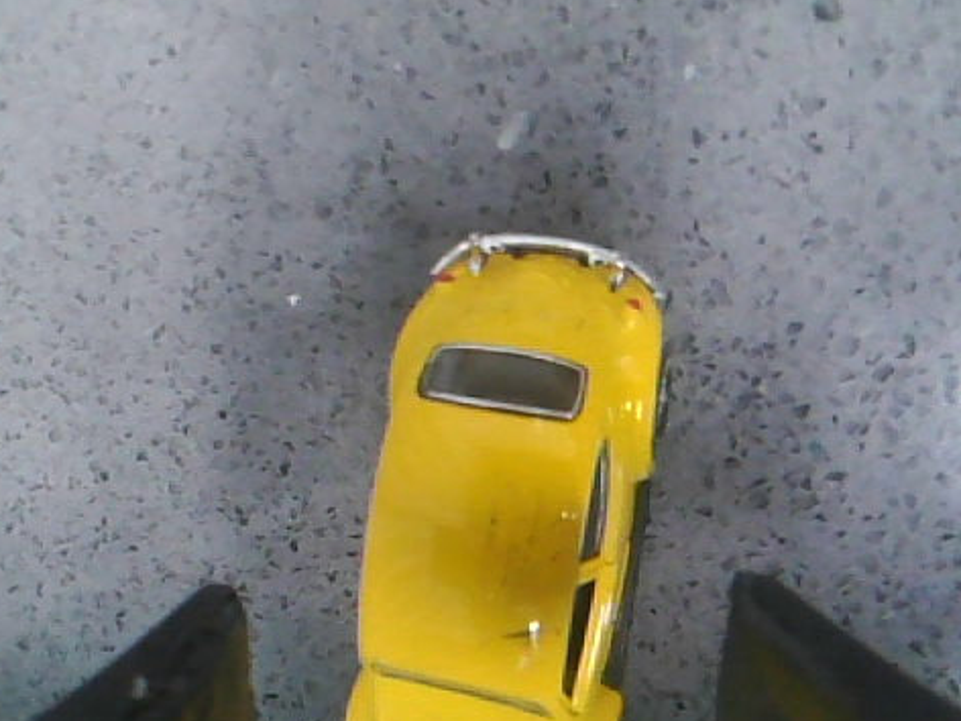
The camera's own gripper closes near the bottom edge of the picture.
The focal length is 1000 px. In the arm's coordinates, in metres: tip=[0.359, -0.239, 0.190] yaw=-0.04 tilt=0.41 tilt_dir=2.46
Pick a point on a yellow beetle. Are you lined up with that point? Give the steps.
Yellow beetle: at (518, 457)
Spot straight below the gripper: (530, 629)
Gap right in the picture ≈ -0.003 m
Gap up in the picture ≈ 0.024 m
Picture right, in the arm's axes = (cos(yaw), sin(yaw)) = (cos(-0.04), sin(-0.04)) = (0.999, -0.040)
Picture up, in the arm's axes = (-sin(yaw), cos(yaw)) = (0.040, 0.999)
Move = gap right * picture right + gap up * picture up = -0.003 * (0.999, -0.040) + 0.024 * (0.040, 0.999) = (-0.002, 0.024) m
Goal = tip + move = (0.359, -0.239) + (-0.002, 0.024) = (0.357, -0.215) m
Distance to move = sqrt((-0.002)^2 + 0.024^2) = 0.024 m
Lined up (within 0.02 m)? 0.024 >= 0.02, so no
